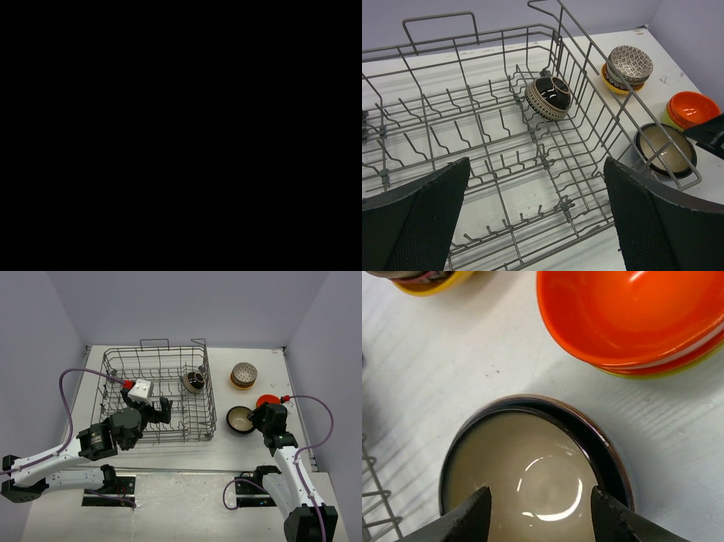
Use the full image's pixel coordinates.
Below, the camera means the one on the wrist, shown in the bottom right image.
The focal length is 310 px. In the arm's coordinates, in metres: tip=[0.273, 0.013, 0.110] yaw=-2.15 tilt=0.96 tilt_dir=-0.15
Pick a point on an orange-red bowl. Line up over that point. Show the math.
Orange-red bowl: at (649, 303)
Where the gripper would land: (609, 471)
Error right in the image: about 0.038 m
Error up in the image: about 0.099 m
Image right, in the arm's axes = (cos(yaw), sin(yaw)) = (cos(-2.15), sin(-2.15)) = (-0.547, -0.837)
Image up, in the arm's axes = (-sin(yaw), cos(yaw)) = (0.837, -0.547)
Move = error right * image right + error up * image up = 0.038 * (-0.547, -0.837) + 0.099 * (0.837, -0.547) = (0.062, -0.086) m
New position = tip + move = (0.273, 0.013) + (0.062, -0.086) = (0.335, -0.073) m
Distance to move = sqrt(0.062^2 + (-0.086)^2) = 0.106 m
Lined up before moving (within 0.02 m)? 0.106 >= 0.02, so no
